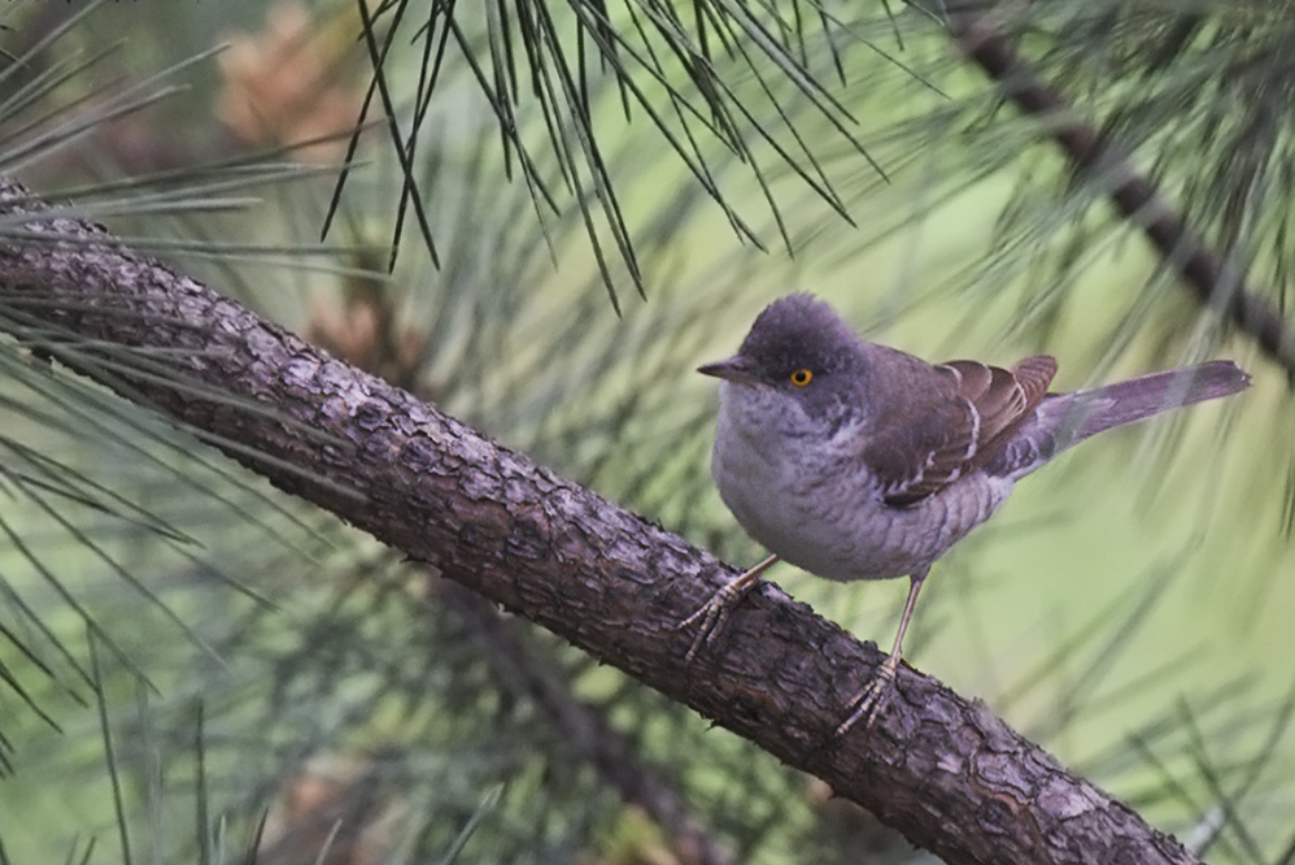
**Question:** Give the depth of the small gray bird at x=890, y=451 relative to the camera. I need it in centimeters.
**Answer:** Approximately 56.5 centimeters.

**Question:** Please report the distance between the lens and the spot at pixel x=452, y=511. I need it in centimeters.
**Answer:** Approximately 44.2 centimeters.

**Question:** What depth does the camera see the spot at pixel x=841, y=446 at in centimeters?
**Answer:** Approximately 55.4 centimeters.

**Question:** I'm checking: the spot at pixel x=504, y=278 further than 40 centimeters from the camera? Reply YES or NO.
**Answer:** YES.

